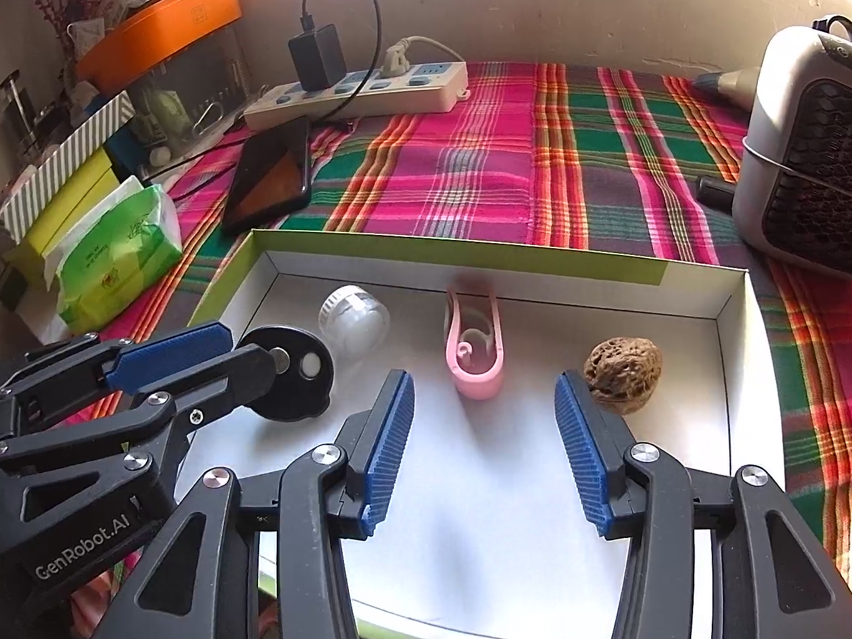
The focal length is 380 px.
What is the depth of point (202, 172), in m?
0.318
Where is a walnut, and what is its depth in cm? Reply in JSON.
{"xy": [620, 367], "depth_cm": 12.0}
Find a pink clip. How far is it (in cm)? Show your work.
Position in the image: (475, 348)
Edges: (473, 398), (476, 309)
Size in pixels = √((476 - 473)² + (398 - 309)²) = 89 px
Actual size ≈ 3.6 cm
Depth = focal length × actual size / size in pixels = 380 × 3.6 / 89 = 15.4 cm
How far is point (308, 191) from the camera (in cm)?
24.5
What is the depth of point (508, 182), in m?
0.234
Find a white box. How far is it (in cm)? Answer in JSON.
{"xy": [495, 575], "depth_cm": 10.3}
